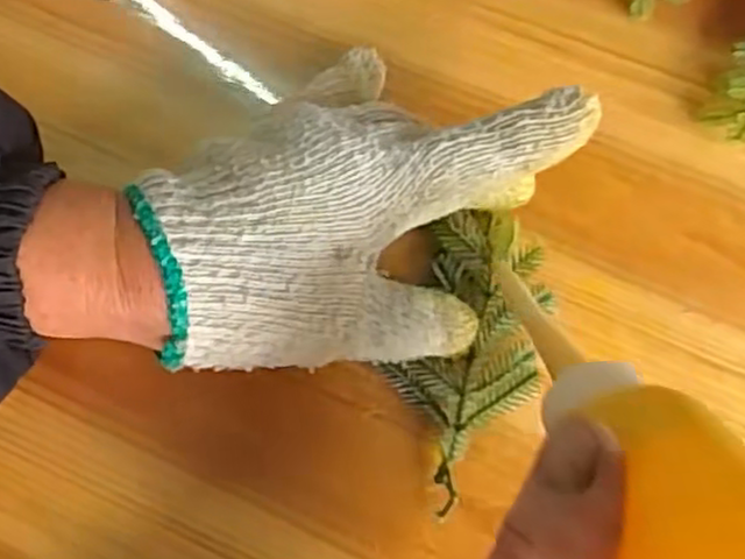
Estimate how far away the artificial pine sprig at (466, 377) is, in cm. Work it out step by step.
Edges: (534, 244), (439, 517)
Real span ≈ 11.0 cm
Apparent span = √((534 − 439)² + (517 − 244)²) = 289 px
Focal length ≈ 820 px
Depth = focal length × real span / apparent span = 820 × 11.0 / 289 = 31.2 cm
